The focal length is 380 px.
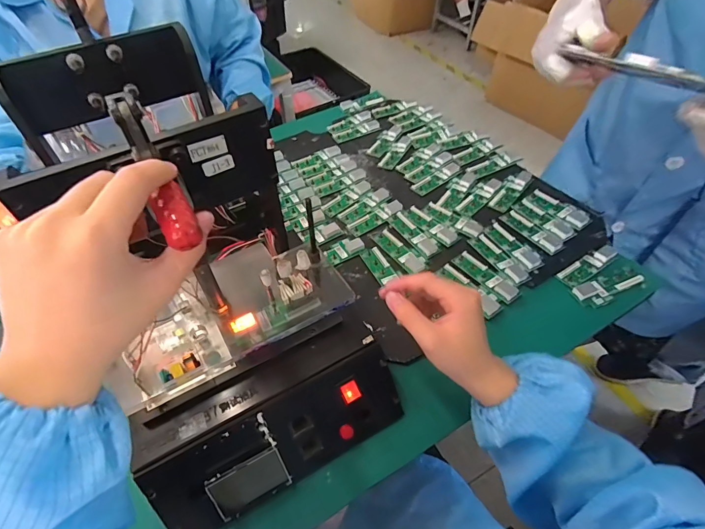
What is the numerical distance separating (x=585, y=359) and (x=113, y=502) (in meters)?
1.427

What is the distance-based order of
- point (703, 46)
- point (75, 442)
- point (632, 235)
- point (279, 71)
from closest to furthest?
point (75, 442) < point (703, 46) < point (632, 235) < point (279, 71)

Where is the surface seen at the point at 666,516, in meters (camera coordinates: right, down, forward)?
(0.228, 0.184, 0.282)

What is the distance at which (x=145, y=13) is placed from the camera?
68.9cm

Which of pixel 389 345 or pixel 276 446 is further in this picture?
pixel 389 345

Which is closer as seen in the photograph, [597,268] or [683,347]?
[597,268]

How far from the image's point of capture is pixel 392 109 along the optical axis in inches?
34.01

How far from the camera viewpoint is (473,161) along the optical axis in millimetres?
727

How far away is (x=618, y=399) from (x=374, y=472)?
1.144m

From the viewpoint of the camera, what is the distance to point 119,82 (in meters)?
0.447

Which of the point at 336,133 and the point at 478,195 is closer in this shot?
the point at 478,195

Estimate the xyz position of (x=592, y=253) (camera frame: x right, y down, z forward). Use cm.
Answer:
(35.0, -1.4, 58.8)

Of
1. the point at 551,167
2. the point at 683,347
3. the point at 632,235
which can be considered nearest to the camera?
the point at 632,235

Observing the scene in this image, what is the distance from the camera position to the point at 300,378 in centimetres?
38.4

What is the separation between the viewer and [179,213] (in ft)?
0.724

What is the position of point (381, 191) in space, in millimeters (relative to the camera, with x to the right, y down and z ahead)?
(48, -124, 673)

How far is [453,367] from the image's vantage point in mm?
347

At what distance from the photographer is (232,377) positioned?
0.373 m

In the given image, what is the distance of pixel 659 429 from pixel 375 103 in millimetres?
1188

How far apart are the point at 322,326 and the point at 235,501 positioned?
0.617 ft

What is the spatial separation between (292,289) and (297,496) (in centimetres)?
21.7

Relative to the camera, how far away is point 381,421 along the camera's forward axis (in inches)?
16.74

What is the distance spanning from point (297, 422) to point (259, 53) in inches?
32.53
